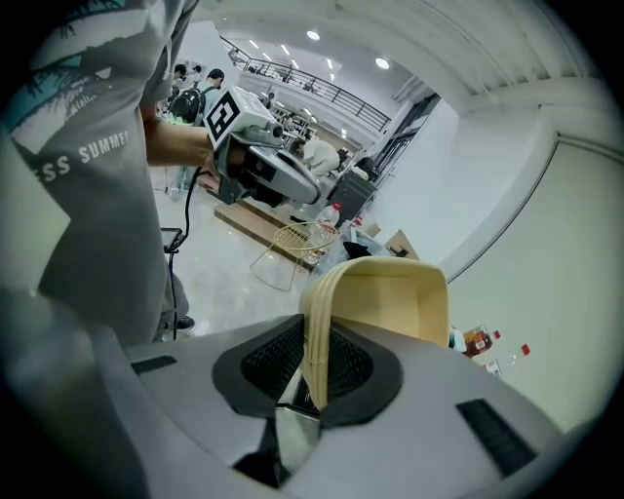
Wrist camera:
Q: Work out whether the surface at (x=299, y=239) or the surface at (x=339, y=244) is the more distant one.
A: The surface at (x=299, y=239).
Q: The surface at (x=299, y=239) from the surface at (x=183, y=272), distance?
A: ~136 centimeters.
Q: closer one? the surface at (x=366, y=152) / the surface at (x=214, y=236)
A: The surface at (x=214, y=236).
Q: Find the distance between the surface at (x=183, y=272) and the camera.
A: ~105 centimeters.
